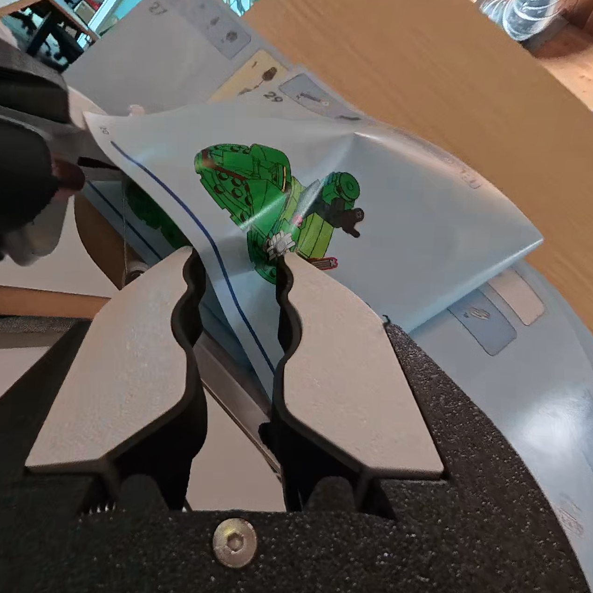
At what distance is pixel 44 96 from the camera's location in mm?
107

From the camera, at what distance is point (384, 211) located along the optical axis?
0.148 meters

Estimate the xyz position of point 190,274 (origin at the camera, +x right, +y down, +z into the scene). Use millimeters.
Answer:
(-33, -7, 110)

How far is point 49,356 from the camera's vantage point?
7.5 centimetres

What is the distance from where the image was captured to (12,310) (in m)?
0.268

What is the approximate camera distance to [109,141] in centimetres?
12.2

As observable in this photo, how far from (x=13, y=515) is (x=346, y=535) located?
0.048 meters

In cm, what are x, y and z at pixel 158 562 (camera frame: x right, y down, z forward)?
(-1.8, 3.3, 4.6)

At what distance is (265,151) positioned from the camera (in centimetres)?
13.7

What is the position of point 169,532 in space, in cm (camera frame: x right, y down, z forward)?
(-1.8, 3.1, 4.9)

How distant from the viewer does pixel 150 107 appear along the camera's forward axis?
173 mm

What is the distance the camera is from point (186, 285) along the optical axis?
10.2cm

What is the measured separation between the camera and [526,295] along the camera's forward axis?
0.179m
